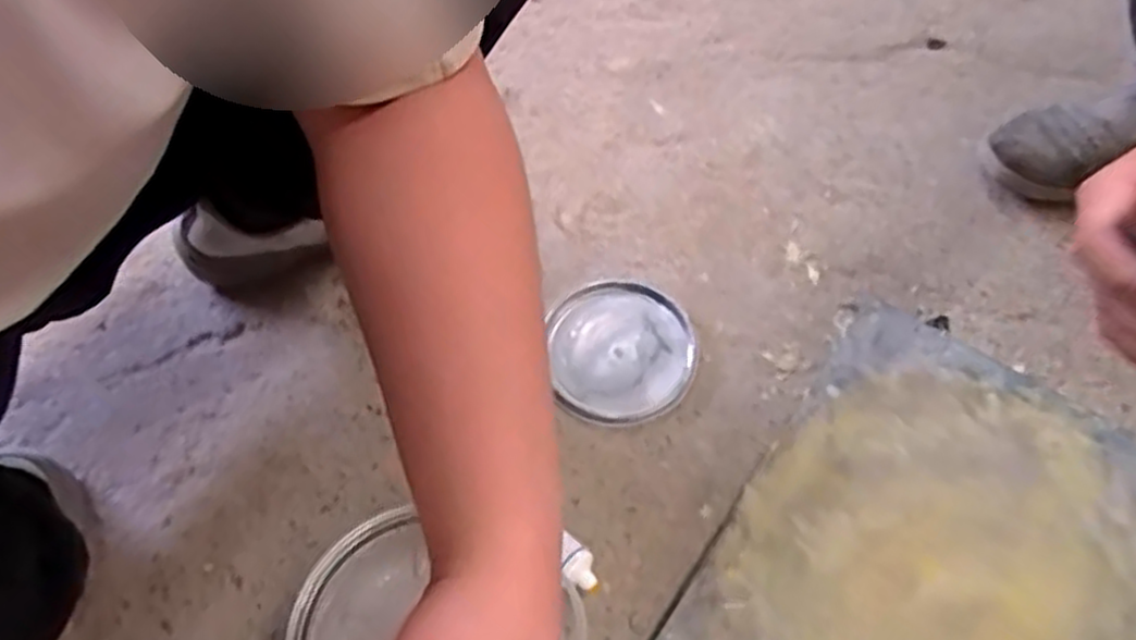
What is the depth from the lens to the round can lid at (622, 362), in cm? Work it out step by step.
Opposite edges: (548, 351), (699, 351)
Physical span across the line of sight ≈ 13.5 cm
Span in pixels = 699 - 548 = 151 px
Focal length ≈ 800 px
Depth = focal length · physical span / span in pixels = 800 · 13.5 / 151 = 71.5 cm
